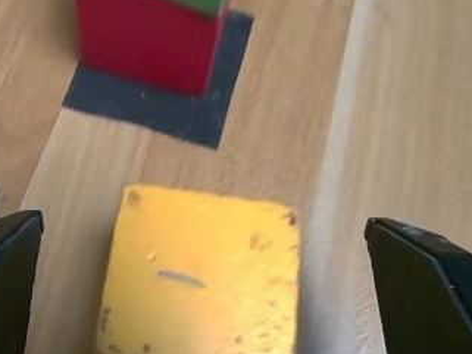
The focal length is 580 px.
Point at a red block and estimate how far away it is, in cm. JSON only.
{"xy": [143, 37], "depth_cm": 16.0}
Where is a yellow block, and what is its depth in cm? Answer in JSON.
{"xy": [202, 279], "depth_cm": 11.8}
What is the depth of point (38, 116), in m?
0.172
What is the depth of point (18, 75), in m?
0.177
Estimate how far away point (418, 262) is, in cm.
10.1
